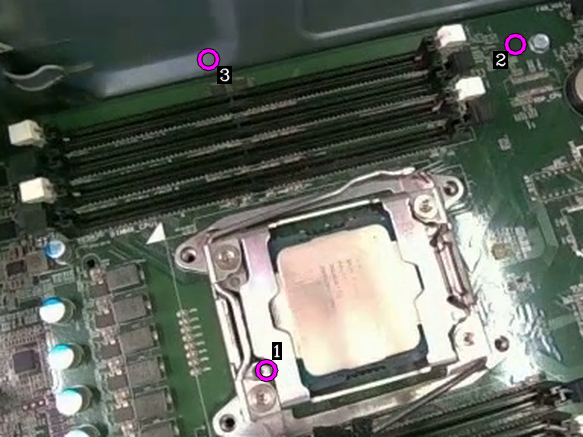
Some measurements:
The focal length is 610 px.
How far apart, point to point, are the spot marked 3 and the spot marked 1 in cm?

11.0 centimeters

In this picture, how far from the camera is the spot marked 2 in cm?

22.7 centimeters

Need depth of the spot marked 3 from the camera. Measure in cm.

21.6 centimeters

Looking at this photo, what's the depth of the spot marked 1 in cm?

19.4 centimeters

